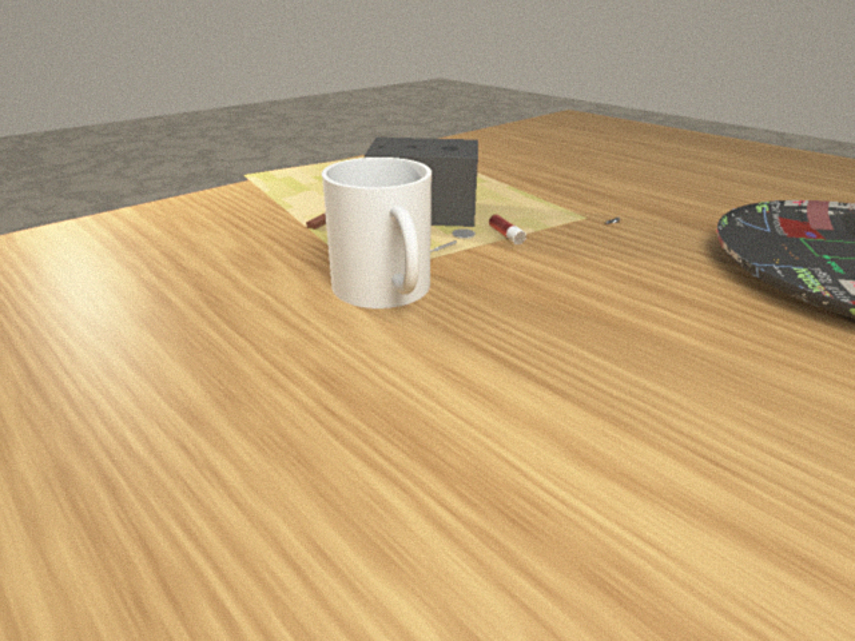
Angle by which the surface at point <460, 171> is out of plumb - 0 deg
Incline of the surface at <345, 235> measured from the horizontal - 90 deg
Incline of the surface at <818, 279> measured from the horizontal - 0 deg
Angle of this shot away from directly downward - 59 deg
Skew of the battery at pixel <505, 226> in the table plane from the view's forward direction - 24 deg
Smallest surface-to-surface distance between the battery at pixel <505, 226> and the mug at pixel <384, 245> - 107 millimeters
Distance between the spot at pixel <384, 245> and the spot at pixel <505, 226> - 185 millimeters
